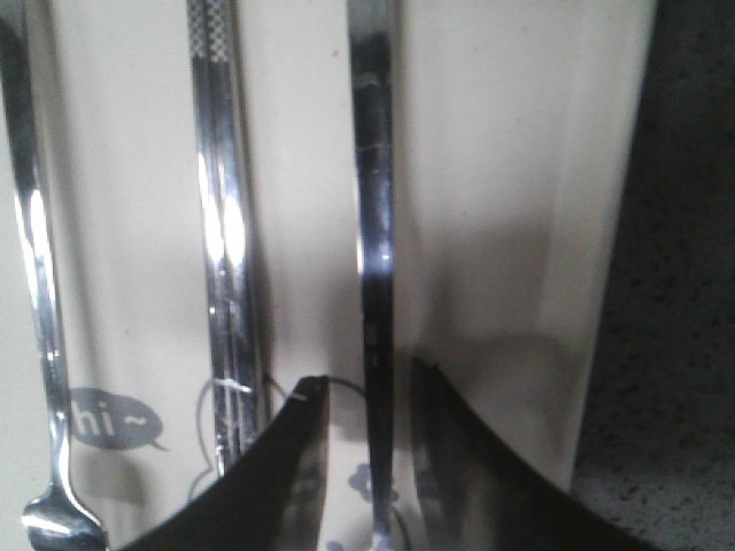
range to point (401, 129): 0.112 meters.
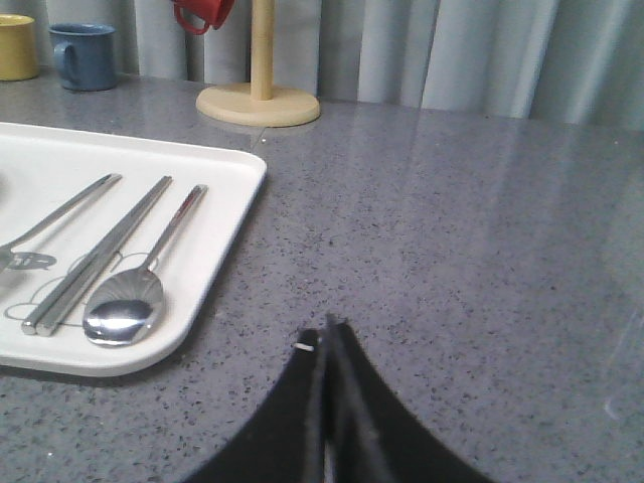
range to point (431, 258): 0.337 meters.
